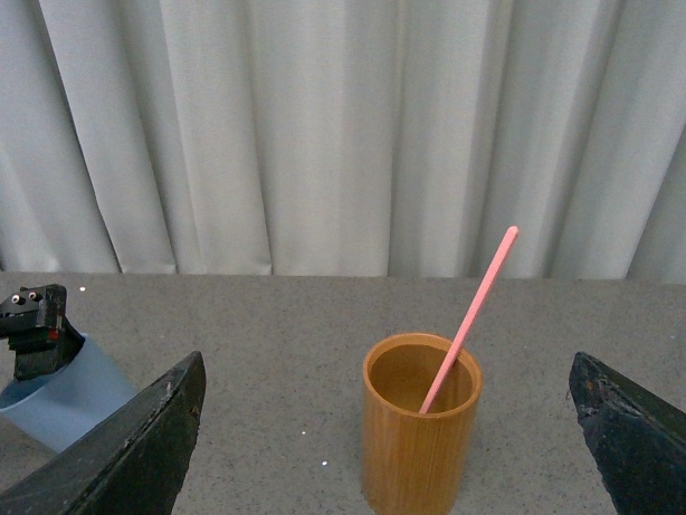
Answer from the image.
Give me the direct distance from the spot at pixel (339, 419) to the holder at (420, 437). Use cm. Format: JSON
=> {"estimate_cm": 16.1}
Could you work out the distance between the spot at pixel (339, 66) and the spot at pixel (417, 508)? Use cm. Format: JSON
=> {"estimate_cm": 44.9}
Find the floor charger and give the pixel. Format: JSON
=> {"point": null}
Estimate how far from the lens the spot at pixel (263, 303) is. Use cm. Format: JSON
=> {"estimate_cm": 59.9}
